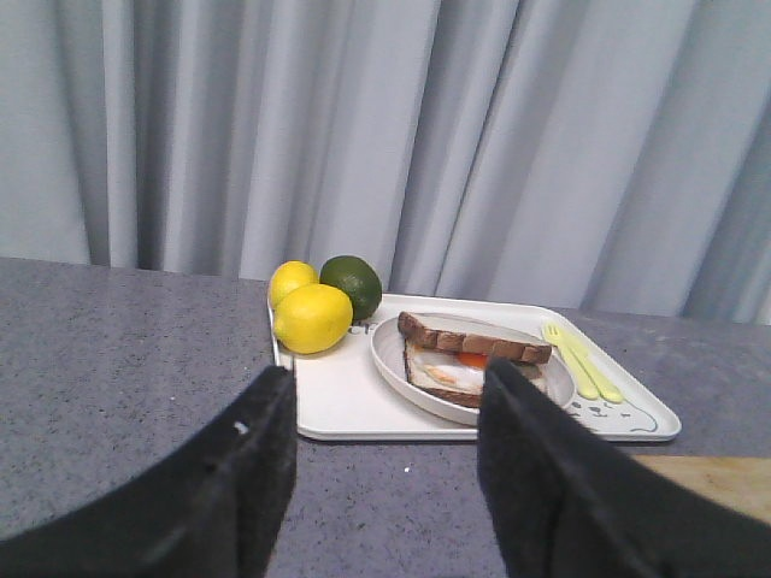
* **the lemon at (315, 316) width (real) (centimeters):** 8
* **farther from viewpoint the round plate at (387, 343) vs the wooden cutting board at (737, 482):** round plate
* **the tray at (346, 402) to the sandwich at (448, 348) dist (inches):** 4
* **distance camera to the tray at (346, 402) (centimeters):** 51
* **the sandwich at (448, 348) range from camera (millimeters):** 529
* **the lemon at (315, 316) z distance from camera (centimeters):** 55
